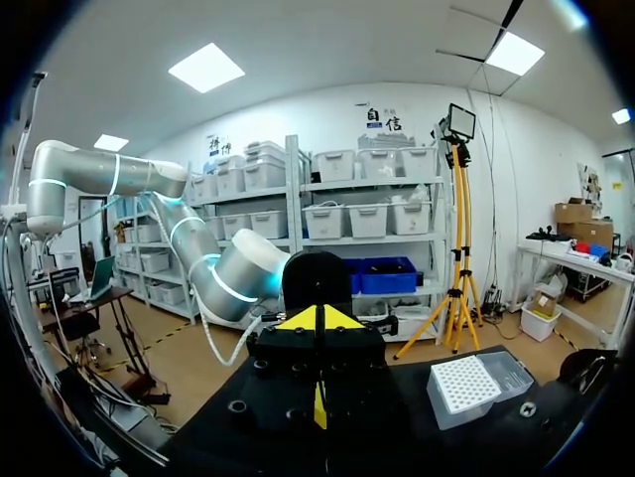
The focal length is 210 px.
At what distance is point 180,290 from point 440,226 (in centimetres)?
313.7

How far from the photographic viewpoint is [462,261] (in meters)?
1.659

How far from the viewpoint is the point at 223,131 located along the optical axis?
7.529ft

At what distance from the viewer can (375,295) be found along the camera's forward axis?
1.449 metres

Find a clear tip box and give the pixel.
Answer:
(466, 387)

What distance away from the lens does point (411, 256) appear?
6.308 ft

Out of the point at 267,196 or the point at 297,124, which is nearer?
the point at 267,196

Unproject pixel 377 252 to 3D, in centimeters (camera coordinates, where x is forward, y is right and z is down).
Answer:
(200.4, 54.8, 20.2)

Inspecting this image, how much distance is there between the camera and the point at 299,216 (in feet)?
5.228

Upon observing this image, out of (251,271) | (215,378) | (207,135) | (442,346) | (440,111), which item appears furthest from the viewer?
(207,135)

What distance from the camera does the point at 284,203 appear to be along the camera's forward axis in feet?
6.795

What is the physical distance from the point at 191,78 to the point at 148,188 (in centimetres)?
190.4

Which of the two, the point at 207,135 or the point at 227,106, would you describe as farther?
the point at 207,135

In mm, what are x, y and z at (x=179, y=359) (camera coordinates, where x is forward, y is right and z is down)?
(1253, -1242, 1105)

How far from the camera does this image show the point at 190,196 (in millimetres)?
1881

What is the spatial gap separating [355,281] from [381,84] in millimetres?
2094

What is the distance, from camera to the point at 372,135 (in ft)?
6.350

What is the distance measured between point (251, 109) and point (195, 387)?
2910mm
